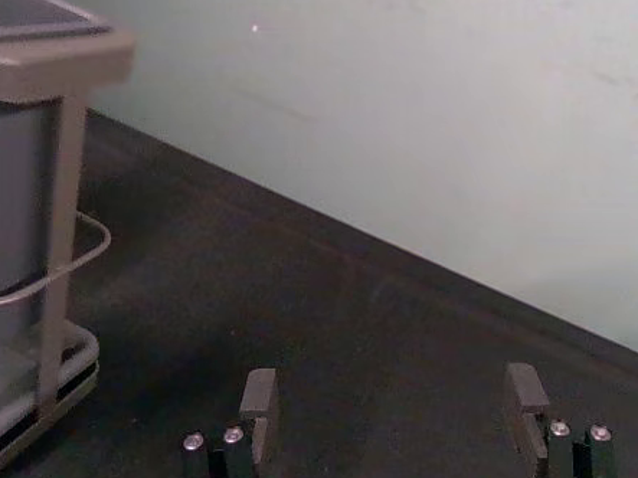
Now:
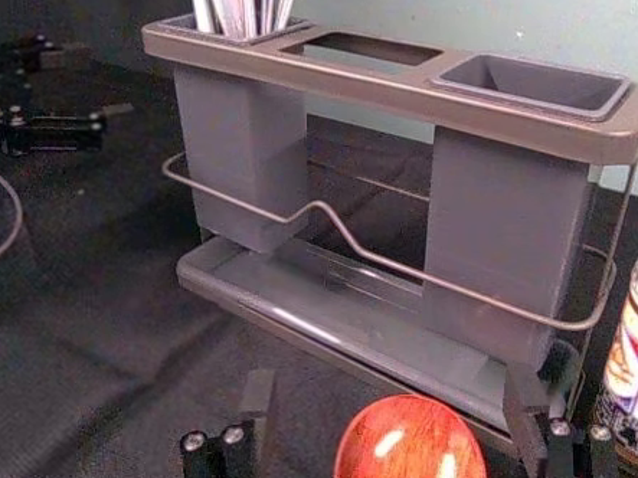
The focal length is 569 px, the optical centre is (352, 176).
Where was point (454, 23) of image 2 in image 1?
[192, 2]
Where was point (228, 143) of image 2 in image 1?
out of view
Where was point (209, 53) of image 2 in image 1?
out of view
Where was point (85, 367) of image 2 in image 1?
out of view
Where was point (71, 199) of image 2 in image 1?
out of view
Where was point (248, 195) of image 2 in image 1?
out of view
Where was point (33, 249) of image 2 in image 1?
out of view
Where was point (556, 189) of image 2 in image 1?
out of view
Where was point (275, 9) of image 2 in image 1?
out of view
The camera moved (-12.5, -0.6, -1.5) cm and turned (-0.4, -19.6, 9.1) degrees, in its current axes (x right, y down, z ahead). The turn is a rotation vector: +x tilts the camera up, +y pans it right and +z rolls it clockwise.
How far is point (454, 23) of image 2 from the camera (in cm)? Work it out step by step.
In image 1: (192, 2)
Lens distortion: small
Corrected for the turn = (192, 2) rotated by (0.4, 19.6, -9.1) degrees = (365, 16)
Disparity in x = 365 - 454 = -89 px
Pixels from centre = 365 - 352 = 13 px
Depth = (focal length * move right - pixels from centre * move ahead) / disparity = (569 * (-12.5) - 13 * (-1.5)) / (-89) = (-7112.5 - (-19.5)) / (-89) = -7093 / (-89) = 79.7 cm
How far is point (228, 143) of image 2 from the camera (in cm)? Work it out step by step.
In image 1: out of view, so can't triangulate
Depth by eye ~ 29.3 cm
